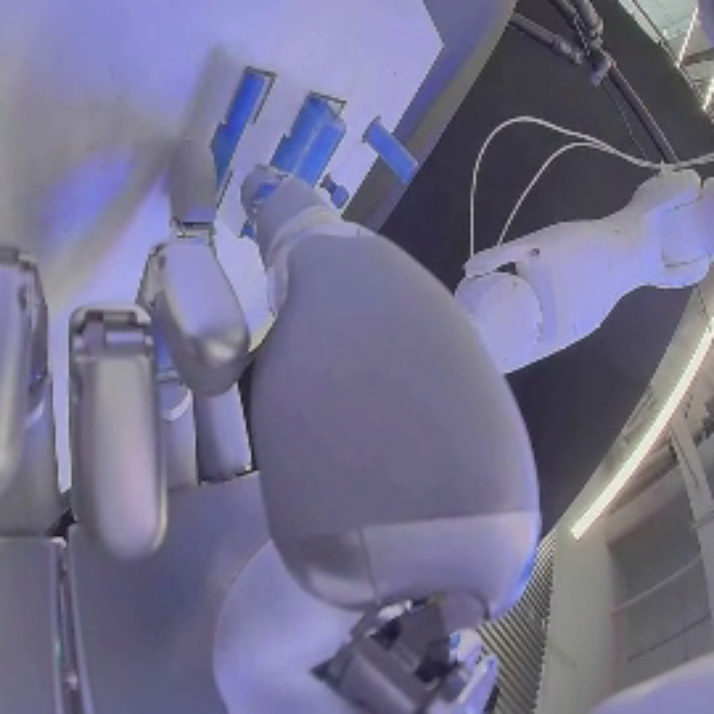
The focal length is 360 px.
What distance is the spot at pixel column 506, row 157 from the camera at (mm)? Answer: Looks like 664 mm.
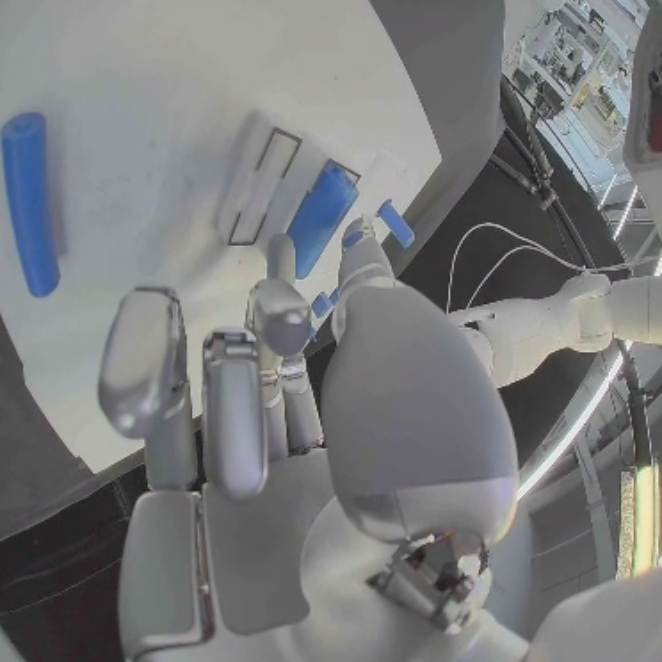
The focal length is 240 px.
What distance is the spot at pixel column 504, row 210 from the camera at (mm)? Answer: Looks like 552 mm.
